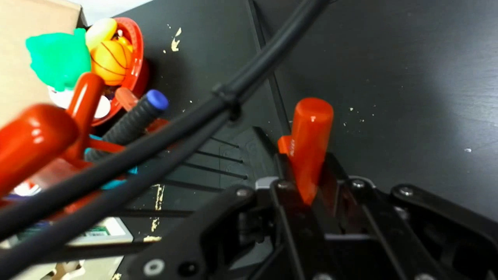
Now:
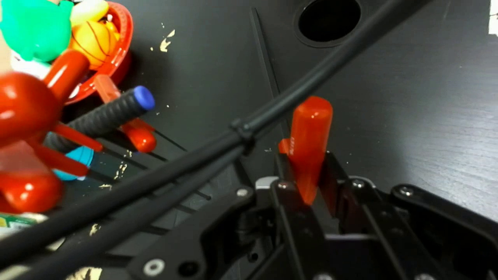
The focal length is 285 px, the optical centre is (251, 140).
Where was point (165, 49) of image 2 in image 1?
[176, 48]
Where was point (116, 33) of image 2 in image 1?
[129, 45]
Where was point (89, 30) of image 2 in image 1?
[105, 49]
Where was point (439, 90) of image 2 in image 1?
[458, 16]
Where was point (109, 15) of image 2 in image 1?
[119, 31]
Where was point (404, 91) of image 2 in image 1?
[420, 27]
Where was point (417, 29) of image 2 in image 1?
out of view
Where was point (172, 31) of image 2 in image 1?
[179, 29]
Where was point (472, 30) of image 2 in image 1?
out of view
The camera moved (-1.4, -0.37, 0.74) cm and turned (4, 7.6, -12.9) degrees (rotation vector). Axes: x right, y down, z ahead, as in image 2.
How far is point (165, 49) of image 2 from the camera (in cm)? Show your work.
In image 1: (176, 48)
Lens distortion: small
Corrected for the turn = (176, 48) rotated by (-4, -7.6, 12.9) degrees = (157, 47)
Parallax in x = 157 - 165 = -8 px, too small to triangulate
Depth by eye ≈ 42.3 cm
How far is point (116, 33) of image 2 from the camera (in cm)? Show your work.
In image 1: (129, 45)
Lens distortion: small
Corrected for the turn = (129, 45) rotated by (-4, -7.6, 12.9) degrees = (109, 31)
Parallax in x = 109 - 116 = -7 px, too small to triangulate
Depth by eye ≈ 42.6 cm
